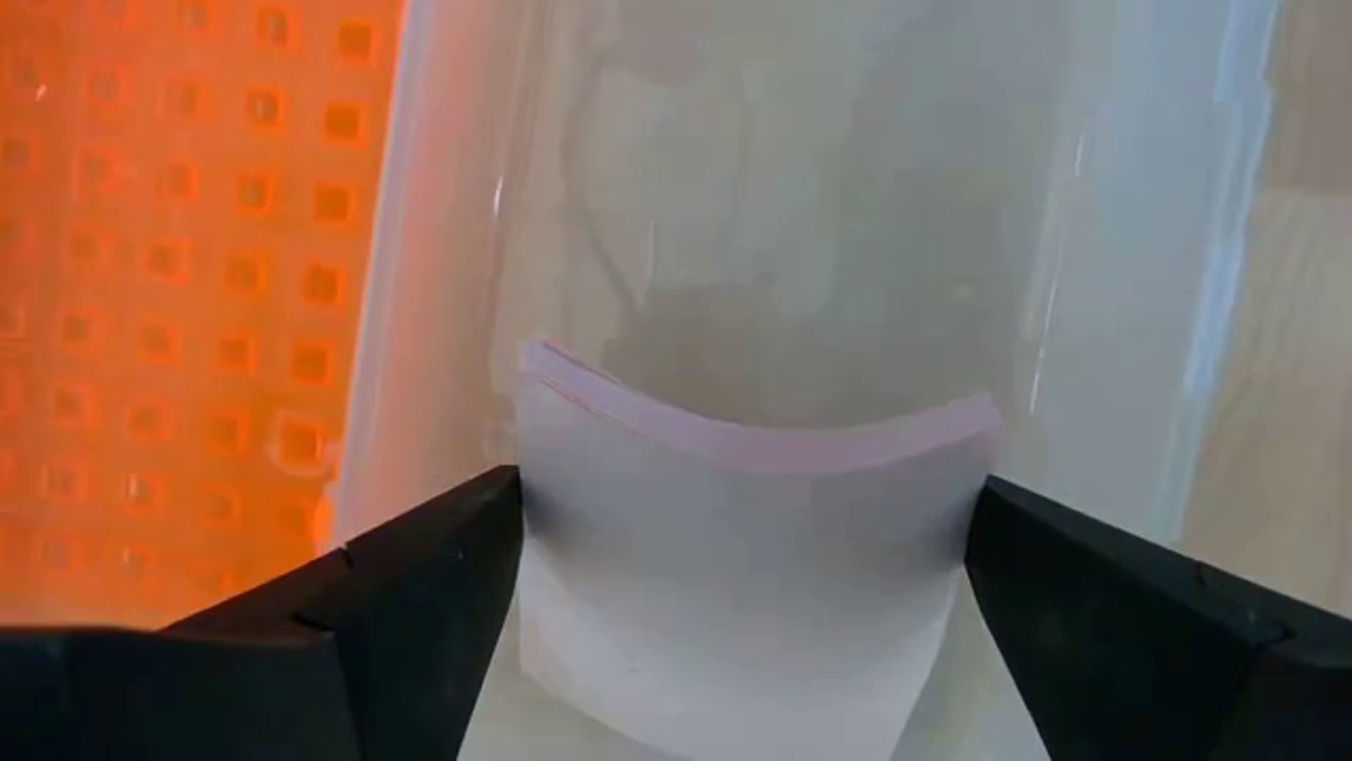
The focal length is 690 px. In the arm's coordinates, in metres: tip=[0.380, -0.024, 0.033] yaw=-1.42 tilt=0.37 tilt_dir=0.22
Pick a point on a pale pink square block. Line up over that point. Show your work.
Pale pink square block: pixel (740, 552)
Going straight down, the gripper lands at: (745, 506)
Offset right in the image ~ -0.002 m
Offset up in the image ~ -0.005 m
Image right, in the arm's axes = (cos(yaw), sin(yaw)) = (cos(-1.42), sin(-1.42)) = (0.150, -0.989)
Image up, in the arm's axes = (-sin(yaw), cos(yaw)) = (0.989, 0.150)
Move = offset right * image right + offset up * image up = -0.002 * (0.150, -0.989) + (-0.005) * (0.989, 0.150) = (-0.005, 0.001) m
New position = tip + move = (0.380, -0.024) + (-0.005, 0.001) = (0.375, -0.023) m
Length of the move = sqrt((-0.005)**2 + 0.001**2) = 0.005 m
Lined up before the move (within 0.02 m)? 0.005 < 0.02, so yes
